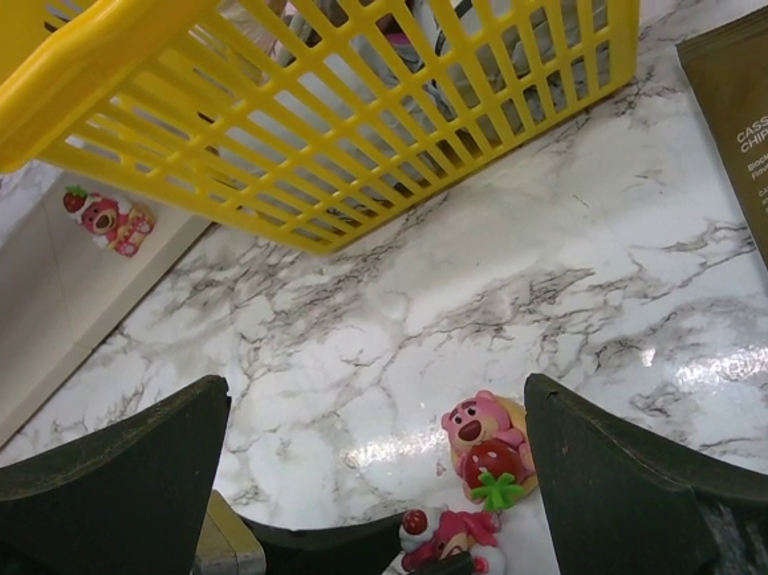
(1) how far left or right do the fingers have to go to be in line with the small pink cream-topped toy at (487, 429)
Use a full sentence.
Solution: The arm's lateral step to align the jaws with the small pink cream-topped toy at (487, 429) is 5.7 centimeters to the right.
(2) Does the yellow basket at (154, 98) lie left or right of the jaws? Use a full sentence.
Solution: With respect to the fingers, the yellow basket at (154, 98) is located on the left.
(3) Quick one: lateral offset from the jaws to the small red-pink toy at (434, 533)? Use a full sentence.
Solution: Centering the tool tip on the small red-pink toy at (434, 533) calls for a sideways translation of 2.7 centimeters to the right.
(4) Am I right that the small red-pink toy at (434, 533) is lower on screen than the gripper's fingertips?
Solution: Yes.
